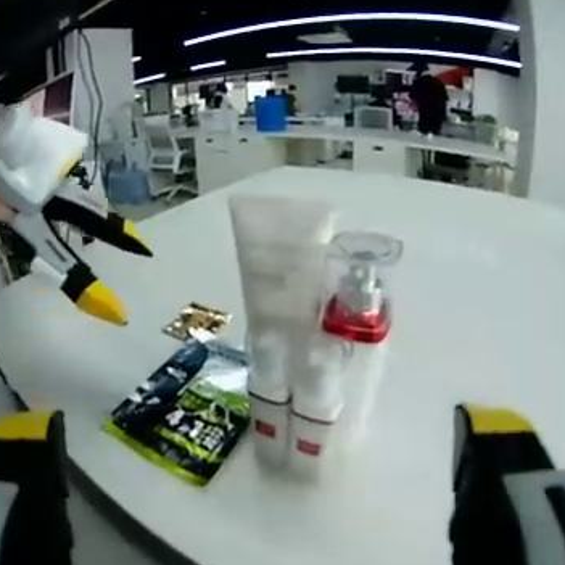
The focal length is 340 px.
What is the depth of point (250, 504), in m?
0.189
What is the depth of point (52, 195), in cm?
27.4
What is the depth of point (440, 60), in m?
3.985
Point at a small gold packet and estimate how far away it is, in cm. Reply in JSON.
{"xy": [195, 317], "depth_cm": 40.1}
